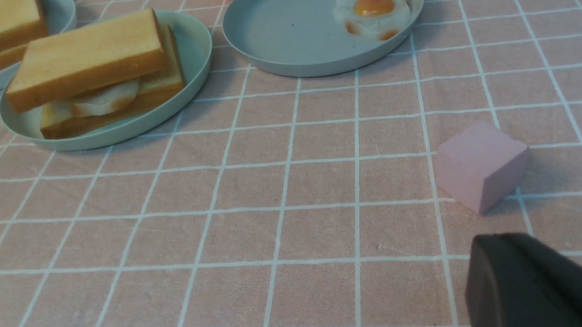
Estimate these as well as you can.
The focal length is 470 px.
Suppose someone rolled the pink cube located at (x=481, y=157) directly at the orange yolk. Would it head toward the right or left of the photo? Left
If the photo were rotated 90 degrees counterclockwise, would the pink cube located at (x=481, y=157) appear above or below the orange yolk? Above
